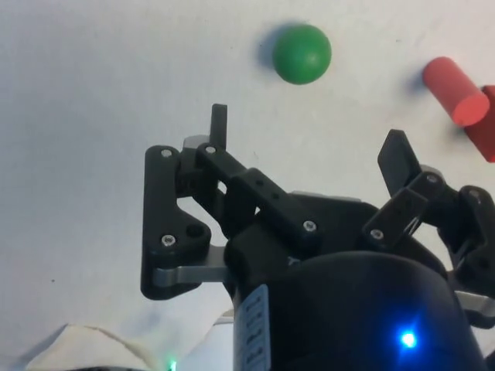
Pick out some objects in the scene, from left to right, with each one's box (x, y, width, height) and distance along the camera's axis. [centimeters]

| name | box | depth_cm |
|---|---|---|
| green ball | [272, 25, 60, 59] | 34.0 |
| red cylinder | [422, 56, 68, 71] | 35.8 |

